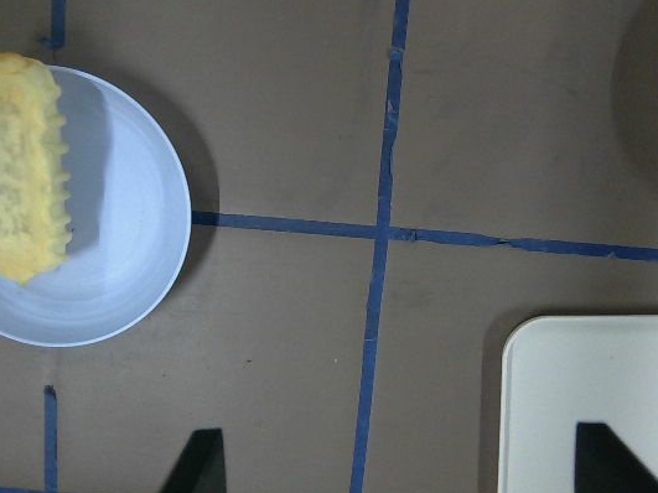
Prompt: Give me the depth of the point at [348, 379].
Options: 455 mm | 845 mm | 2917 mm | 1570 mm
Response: 455 mm

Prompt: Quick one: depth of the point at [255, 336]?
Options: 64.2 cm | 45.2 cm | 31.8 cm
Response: 45.2 cm

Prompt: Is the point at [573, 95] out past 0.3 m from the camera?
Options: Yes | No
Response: Yes

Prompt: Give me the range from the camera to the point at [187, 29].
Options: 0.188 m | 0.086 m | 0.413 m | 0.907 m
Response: 0.413 m

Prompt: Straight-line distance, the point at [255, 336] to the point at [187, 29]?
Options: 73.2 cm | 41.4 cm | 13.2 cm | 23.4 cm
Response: 23.4 cm

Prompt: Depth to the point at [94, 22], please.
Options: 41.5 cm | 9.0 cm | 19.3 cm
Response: 41.5 cm

